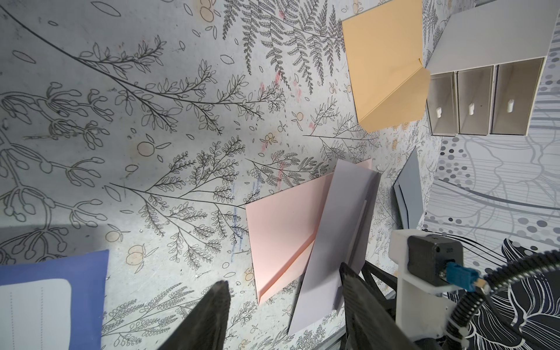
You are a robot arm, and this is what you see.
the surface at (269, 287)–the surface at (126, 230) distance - 15 cm
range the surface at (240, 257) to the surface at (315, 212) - 10 cm
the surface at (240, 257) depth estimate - 19 cm
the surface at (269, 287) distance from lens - 22 cm
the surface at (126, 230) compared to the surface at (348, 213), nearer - the surface at (126, 230)
